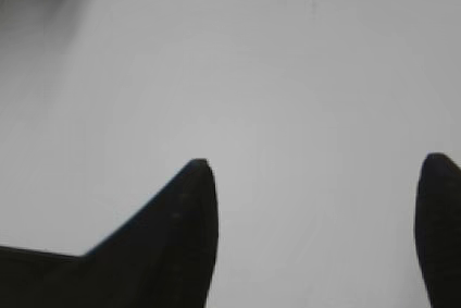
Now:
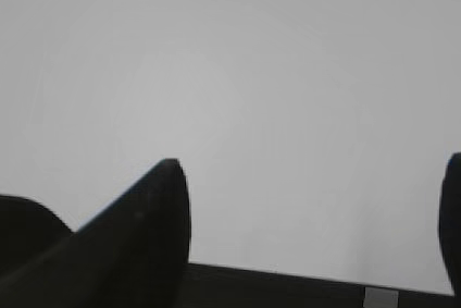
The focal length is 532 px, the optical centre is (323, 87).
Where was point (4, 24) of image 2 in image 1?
[74, 95]
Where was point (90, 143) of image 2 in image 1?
hidden
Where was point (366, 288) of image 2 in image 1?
out of view
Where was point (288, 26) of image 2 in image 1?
[332, 90]
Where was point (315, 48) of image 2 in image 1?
[358, 110]
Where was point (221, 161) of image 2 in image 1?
[271, 221]
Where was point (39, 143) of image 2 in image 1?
[104, 205]
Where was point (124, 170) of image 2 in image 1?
hidden
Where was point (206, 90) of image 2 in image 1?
[256, 153]
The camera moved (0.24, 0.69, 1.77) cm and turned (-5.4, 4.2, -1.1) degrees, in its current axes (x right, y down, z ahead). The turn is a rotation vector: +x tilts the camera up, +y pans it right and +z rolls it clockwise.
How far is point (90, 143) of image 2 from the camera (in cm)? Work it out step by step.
In image 1: hidden, so can't triangulate
Depth ≈ 32.2 cm
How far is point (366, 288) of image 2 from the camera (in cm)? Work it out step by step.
In image 1: out of view, so can't triangulate
Depth ≈ 30.1 cm
